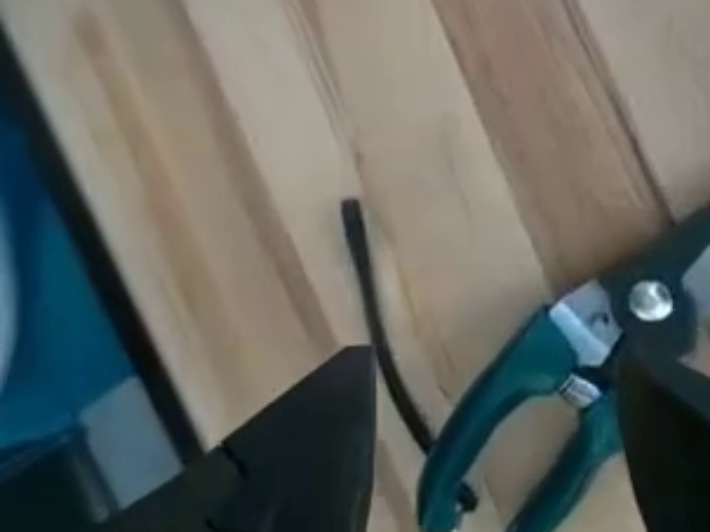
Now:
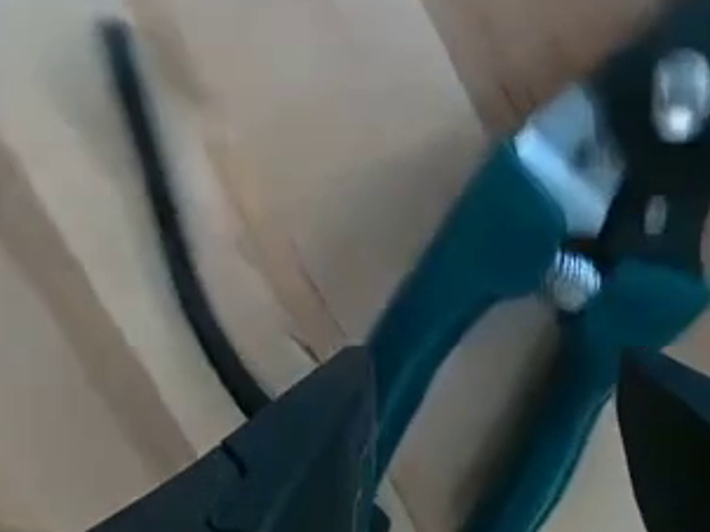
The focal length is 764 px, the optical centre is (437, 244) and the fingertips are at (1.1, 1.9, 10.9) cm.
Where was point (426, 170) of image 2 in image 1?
[517, 302]
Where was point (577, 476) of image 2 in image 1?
[589, 493]
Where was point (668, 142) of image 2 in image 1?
[645, 320]
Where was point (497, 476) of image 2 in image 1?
[541, 488]
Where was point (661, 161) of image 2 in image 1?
[642, 328]
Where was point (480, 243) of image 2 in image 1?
[527, 358]
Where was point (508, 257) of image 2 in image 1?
[543, 370]
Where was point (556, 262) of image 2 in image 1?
[570, 379]
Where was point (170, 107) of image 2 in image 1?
[377, 244]
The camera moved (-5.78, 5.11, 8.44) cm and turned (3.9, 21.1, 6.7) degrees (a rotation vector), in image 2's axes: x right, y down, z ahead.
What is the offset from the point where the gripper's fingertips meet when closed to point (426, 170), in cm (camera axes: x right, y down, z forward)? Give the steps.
Match in image 1: (517, 302)
Lens distortion: small
Without the rotation = (517, 302) rotated by (-3.9, -21.1, -6.7) degrees = (240, 364)
Disparity in y = 364 - 170 = 194 px
Pixels from centre = 364 - 244 = 120 px
Depth = (focal length * move down - pixels from centre * move ahead) / disparity = (764 * 5.11 - 120 * 8.44) / 194 = (3904.04 - 1012.8) / 194 = 2891.24 / 194 = 14.9 cm
Right of the camera = (x - centre x) * depth / focal length = (426 - 437) * 14.9 / 764 = -0.2 cm
Down from the camera = (y - centre y) * depth / focal length = (170 - 244) * 14.9 / 764 = -1.4 cm
Offset = (right, down, depth) - fingertips = (-0.2, -1.4, 14.9) - (1.1, 1.9, 10.9) = (-1.3, -3.3, 4.0) cm
Would the fingertips close on that exact spot? no
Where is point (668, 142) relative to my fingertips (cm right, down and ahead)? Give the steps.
Match in image 1: (645, 320)
Lens distortion: small
Without the rotation = (645, 320) rotated by (-3.9, -21.1, -6.7) degrees = (370, 362)
Disparity in x = 370 - 668 = -298 px
Pixels from centre = 370 - 437 = -67 px
Depth = (focal length * move right - pixels from centre * move ahead) / disparity = (764 * (-5.78) - (-67) * 8.44) / (-298) = (-4415.92 - (-565.48)) / (-298) = -3850.44 / (-298) = 12.9 cm
Right of the camera = (x - centre x) * depth / focal length = (668 - 437) * 12.9 / 764 = 3.9 cm
Down from the camera = (y - centre y) * depth / focal length = (142 - 244) * 12.9 / 764 = -1.7 cm
Offset = (right, down, depth) - fingertips = (3.9, -1.7, 12.9) - (1.1, 1.9, 10.9) = (2.8, -3.6, 2.0) cm
Would the fingertips close on that exact spot? no
